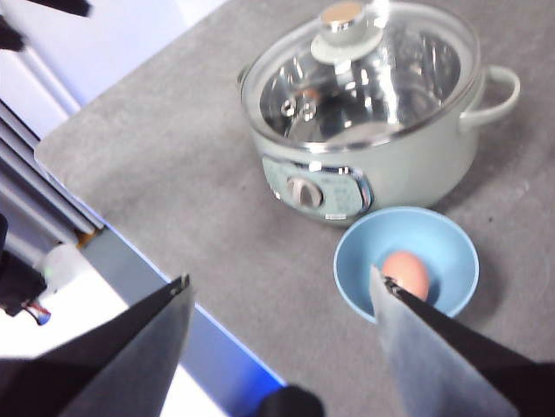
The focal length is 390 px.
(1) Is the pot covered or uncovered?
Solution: Covered
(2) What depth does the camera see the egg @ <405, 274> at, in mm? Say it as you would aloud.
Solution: three hundred fifty-two millimetres
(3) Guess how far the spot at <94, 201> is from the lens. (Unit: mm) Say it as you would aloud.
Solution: six hundred two millimetres
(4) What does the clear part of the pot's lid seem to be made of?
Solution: Glass
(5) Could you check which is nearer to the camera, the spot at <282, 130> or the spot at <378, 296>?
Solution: the spot at <378, 296>
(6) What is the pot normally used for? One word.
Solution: Cooking
